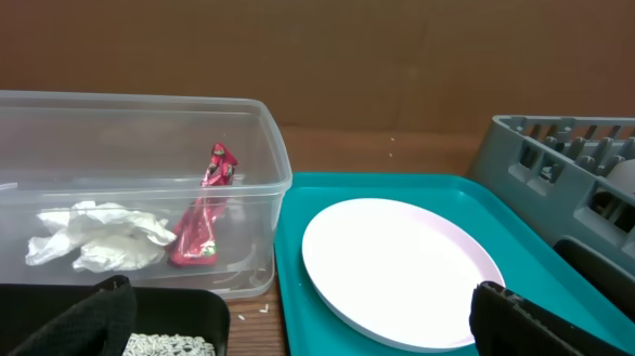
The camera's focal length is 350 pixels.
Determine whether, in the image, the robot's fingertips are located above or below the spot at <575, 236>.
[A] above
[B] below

[B]

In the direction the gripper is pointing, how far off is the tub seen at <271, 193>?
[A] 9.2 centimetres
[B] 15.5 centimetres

[B]

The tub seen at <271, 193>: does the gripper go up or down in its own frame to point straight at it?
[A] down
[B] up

[A]

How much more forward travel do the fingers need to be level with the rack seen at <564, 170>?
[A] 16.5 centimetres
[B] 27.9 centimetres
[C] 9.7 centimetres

[B]

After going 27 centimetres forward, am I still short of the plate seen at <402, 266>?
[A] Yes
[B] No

[B]

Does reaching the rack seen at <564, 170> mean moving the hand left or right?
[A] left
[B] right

[B]

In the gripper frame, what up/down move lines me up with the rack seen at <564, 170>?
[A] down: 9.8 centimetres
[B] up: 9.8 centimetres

[A]

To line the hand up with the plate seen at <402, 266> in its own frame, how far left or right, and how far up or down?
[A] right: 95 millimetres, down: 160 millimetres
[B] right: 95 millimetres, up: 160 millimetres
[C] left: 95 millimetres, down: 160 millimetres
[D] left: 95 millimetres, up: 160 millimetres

[A]

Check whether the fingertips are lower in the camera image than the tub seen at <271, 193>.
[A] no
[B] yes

[B]

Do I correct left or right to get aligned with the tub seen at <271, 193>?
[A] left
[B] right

[A]

